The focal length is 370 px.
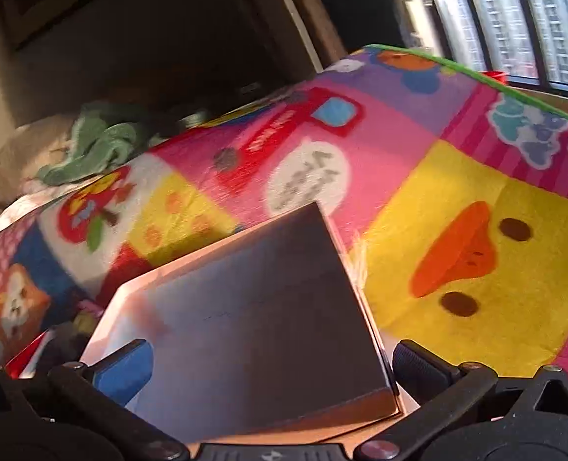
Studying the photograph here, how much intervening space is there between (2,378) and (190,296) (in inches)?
8.88

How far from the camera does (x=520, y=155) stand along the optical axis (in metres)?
0.296

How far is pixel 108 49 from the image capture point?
101.0cm

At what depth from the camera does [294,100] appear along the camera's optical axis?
391 millimetres

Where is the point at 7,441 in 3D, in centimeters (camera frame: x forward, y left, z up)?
(4.3, 5.0, -3.7)

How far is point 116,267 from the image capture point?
0.392 m

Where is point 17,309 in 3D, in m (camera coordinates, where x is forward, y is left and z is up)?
(0.459, 0.420, -0.119)

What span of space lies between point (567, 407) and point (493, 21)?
10.311 ft

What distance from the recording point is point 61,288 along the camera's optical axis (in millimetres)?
427

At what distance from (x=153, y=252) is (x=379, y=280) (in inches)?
9.33

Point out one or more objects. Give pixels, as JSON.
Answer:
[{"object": "box", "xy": [261, 317]}]

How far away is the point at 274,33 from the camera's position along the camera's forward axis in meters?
0.666

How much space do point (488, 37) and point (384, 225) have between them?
303.5 centimetres

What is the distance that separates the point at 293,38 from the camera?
0.597 metres

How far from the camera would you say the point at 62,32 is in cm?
99.2

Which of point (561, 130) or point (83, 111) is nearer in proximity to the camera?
point (561, 130)

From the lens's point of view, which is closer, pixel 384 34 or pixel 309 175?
pixel 309 175

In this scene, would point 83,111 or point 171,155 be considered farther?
point 83,111
